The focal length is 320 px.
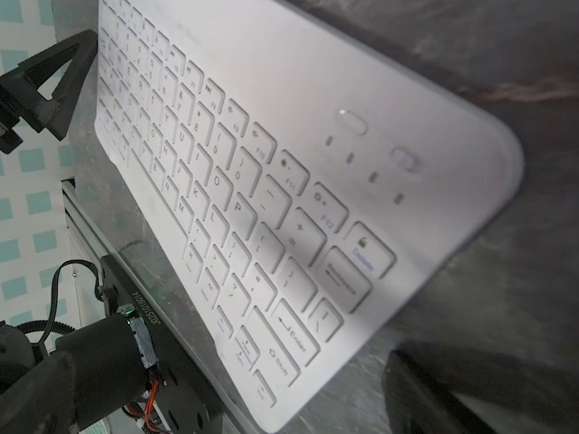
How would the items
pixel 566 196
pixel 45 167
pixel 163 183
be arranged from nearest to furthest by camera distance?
pixel 566 196 → pixel 163 183 → pixel 45 167

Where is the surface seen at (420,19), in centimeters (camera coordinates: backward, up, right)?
(-8.2, 4.4, 3.0)

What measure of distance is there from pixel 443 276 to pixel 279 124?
0.064 m

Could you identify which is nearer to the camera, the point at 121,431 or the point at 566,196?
the point at 566,196

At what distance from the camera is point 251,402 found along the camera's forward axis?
0.535ft

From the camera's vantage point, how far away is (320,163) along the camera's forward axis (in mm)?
105

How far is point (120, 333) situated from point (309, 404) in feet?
0.513

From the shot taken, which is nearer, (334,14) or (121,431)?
(334,14)

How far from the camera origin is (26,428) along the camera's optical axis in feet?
0.231

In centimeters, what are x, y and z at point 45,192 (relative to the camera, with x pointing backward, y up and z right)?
(-42.6, 3.3, -36.7)

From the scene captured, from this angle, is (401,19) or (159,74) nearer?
(401,19)

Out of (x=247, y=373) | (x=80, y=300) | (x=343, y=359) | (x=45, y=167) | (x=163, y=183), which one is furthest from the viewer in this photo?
(x=80, y=300)

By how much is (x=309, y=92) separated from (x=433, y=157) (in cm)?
4.0

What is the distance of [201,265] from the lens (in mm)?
172

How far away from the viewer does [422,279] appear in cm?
9.3

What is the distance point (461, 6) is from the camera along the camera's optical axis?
77 mm

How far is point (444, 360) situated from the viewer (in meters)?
0.098

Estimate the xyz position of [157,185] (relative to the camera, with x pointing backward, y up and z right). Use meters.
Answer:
(-0.191, 0.019, -0.084)

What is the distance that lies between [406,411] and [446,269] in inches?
1.46

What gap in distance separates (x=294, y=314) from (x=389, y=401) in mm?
38

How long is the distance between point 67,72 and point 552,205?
0.263 meters

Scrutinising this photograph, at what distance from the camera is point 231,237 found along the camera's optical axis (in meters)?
0.147

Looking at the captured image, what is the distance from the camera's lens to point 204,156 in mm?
149
